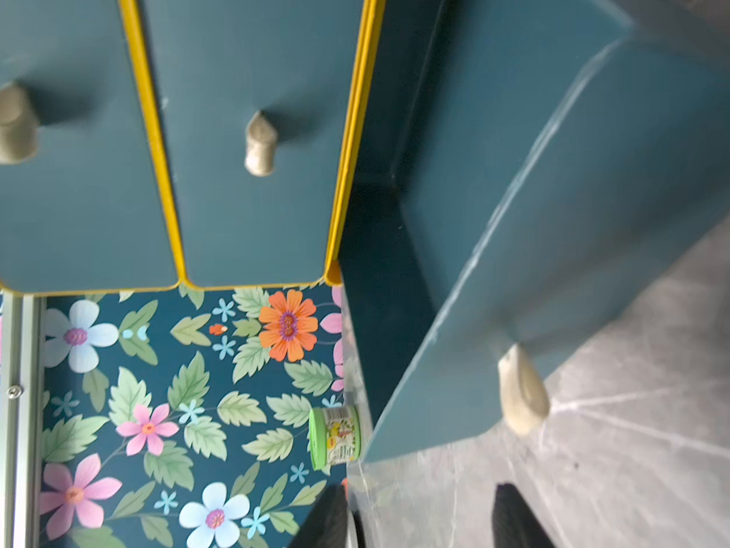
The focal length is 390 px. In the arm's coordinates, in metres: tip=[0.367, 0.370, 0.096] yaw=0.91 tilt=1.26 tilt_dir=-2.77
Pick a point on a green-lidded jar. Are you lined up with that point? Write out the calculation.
Green-lidded jar: pixel (334, 423)
Spot straight below the gripper: (653, 460)
Offset right in the image ≈ -0.385 m
Offset up in the image ≈ -0.088 m (measured in the arm's xy plane; from this camera angle, the point appears above the landing spot)
Image right, in the arm's axes = (cos(yaw), sin(yaw)) = (cos(0.91), sin(0.91)) = (0.614, 0.790)
Image up, in the arm's axes = (-sin(yaw), cos(yaw)) = (-0.790, 0.614)
Move = offset right × image right + offset up × image up = -0.385 × (0.614, 0.790) + (-0.088) × (-0.790, 0.614) = (-0.167, -0.358) m
New position = tip + move = (0.367, 0.370) + (-0.167, -0.358) = (0.200, 0.012) m
Length of the move = √((-0.167)² + (-0.358)²) = 0.395 m
Lined up (within 0.02 m)? 0.395 ≥ 0.02, so no
